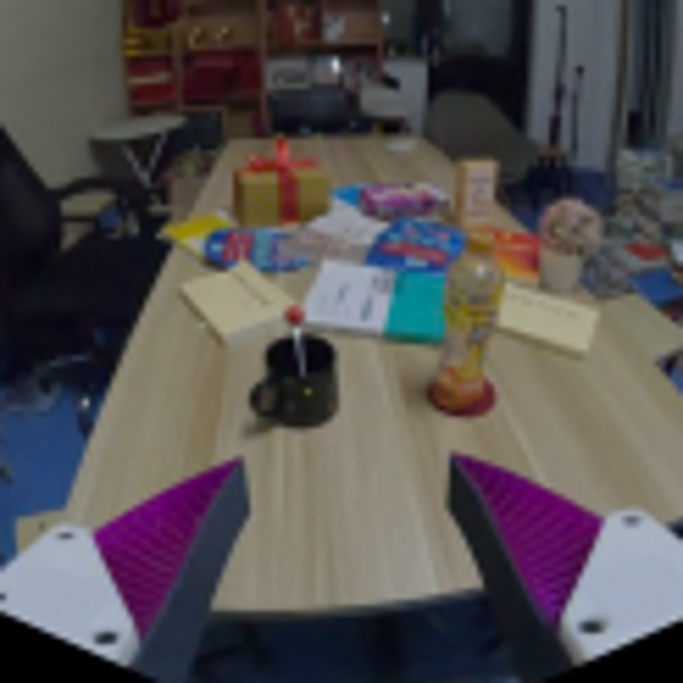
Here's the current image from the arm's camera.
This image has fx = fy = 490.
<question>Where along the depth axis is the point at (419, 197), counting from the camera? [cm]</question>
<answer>Depth: 113 cm.</answer>
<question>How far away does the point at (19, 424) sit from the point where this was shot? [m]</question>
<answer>The depth is 1.53 m.</answer>
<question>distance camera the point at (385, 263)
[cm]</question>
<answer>That's 90 cm.</answer>
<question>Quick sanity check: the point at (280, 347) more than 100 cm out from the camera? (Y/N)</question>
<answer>N</answer>
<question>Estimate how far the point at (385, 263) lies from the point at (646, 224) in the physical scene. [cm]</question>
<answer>Approximately 204 cm.</answer>
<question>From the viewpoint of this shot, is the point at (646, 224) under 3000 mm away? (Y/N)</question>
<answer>Y</answer>
